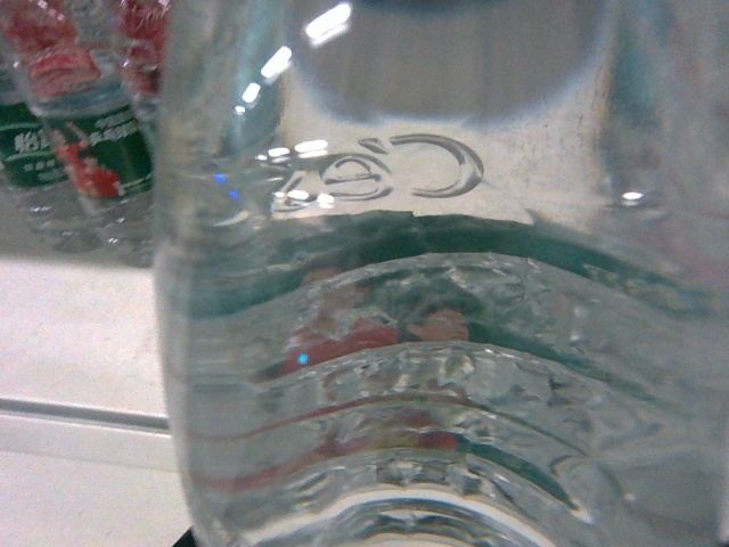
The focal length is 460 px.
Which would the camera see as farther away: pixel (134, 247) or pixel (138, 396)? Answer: pixel (134, 247)
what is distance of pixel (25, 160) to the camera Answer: 29.7 cm
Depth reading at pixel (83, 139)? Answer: 26.4 cm
